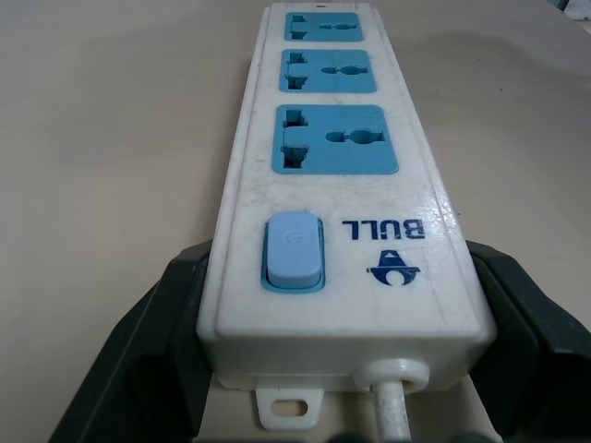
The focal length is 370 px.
Could you check which is nearer to the camera, the spot at pixel (323, 106) or the spot at pixel (341, 352)?
spot at pixel (341, 352)

Which is further into the scene, the spot at pixel (373, 36) or the spot at pixel (248, 327)?
spot at pixel (373, 36)

I want to know how far the spot at pixel (297, 29) is from the camera. I need it in millimetres. Leave out the unit.
158

Please report the distance between the lens and the spot at pixel (349, 265). I need it in millimetres. Leave out the unit.
74

Could you estimate how far the spot at pixel (438, 240) is from the camera in millimetres? Leave out the unit.
78

Could you work out the distance between the spot at pixel (297, 29) and the spot at pixel (373, 36) in millimetres? Leave out the unit.
33

What distance is there between the spot at pixel (349, 265) and the spot at pixel (323, 106) in millimetres? Leave out the unit.
60

